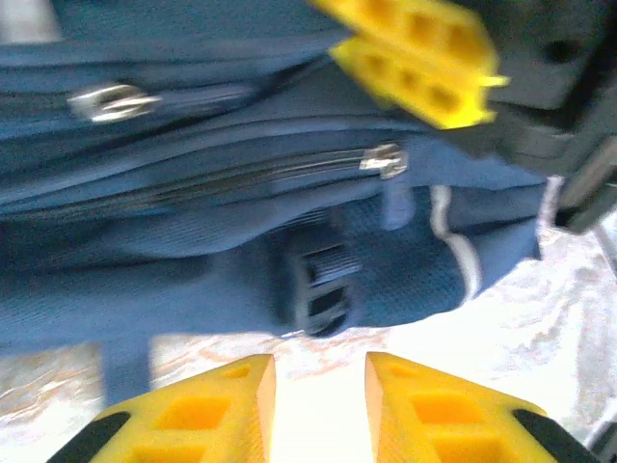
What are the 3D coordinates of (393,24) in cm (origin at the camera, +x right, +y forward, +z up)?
(2.0, 8.4, 4.6)

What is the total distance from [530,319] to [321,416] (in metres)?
0.26

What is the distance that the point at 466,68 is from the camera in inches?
3.16

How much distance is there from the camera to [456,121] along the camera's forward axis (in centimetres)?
9.5

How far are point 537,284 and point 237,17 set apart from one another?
1.421 feet

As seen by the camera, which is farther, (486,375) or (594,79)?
(486,375)

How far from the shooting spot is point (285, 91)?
0.11m

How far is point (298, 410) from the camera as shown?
25.9 cm

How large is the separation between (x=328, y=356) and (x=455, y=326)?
136mm

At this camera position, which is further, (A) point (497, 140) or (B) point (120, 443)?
(A) point (497, 140)

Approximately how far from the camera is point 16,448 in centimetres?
18.9

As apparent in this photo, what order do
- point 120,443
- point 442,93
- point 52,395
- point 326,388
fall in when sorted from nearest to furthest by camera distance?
point 120,443, point 442,93, point 52,395, point 326,388

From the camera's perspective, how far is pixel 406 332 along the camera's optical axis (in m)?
0.32

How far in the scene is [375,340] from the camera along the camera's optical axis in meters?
0.30

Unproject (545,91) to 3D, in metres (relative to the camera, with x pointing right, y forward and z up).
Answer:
(0.050, 0.078, 0.029)

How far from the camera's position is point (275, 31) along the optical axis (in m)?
0.10

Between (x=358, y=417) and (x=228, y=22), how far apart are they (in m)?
0.27

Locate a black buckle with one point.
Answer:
[323, 285]
